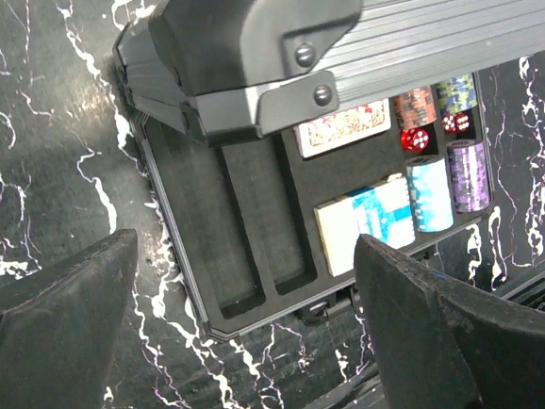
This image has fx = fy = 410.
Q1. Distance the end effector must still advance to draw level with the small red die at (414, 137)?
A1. The along-axis distance from the fingertips to the small red die at (414, 137) works out to 19.4cm.

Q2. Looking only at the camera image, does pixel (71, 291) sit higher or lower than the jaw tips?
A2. In the camera image, pixel (71, 291) appears lower than the jaw tips.

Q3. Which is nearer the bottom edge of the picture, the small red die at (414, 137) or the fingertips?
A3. The fingertips are nearer the bottom of the picture than the small red die at (414, 137).

